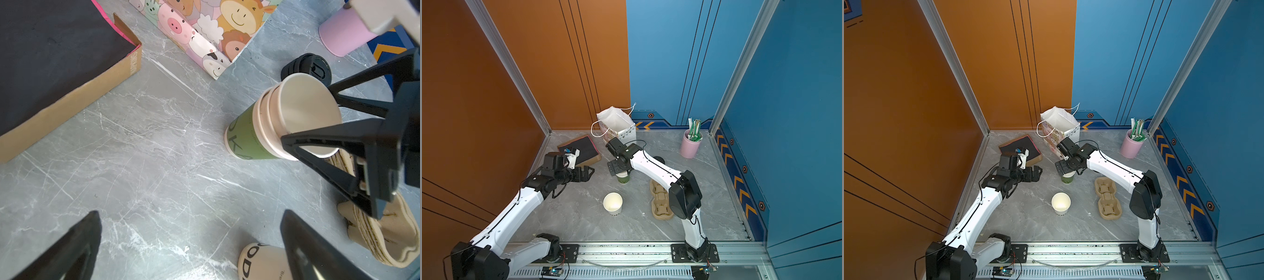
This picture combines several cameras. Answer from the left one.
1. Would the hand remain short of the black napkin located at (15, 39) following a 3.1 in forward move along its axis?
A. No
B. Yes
B
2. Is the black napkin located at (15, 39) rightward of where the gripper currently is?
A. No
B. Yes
A
